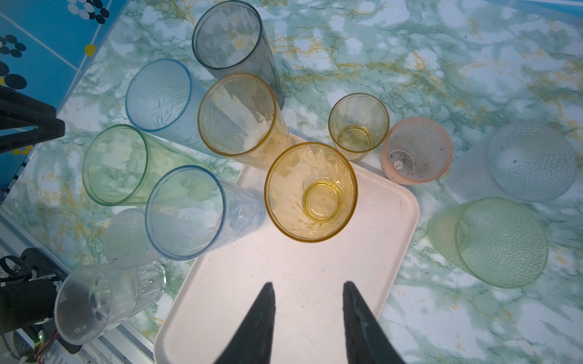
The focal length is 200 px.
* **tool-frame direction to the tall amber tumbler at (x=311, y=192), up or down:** down
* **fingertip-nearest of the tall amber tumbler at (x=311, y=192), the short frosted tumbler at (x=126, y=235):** the tall amber tumbler
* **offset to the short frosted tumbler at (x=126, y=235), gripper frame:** 0.239 m to the left / 0.100 m down / 0.149 m forward
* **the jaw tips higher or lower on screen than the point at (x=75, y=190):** lower
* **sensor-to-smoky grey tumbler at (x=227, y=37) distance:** 0.261 m
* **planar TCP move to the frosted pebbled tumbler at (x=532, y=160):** 0.221 m to the right / 0.011 m up
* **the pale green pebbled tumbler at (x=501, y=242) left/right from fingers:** 0.181 m to the right
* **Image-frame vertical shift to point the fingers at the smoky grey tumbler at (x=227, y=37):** up
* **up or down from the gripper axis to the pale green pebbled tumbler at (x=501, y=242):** down
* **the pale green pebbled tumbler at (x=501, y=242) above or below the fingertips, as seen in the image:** above
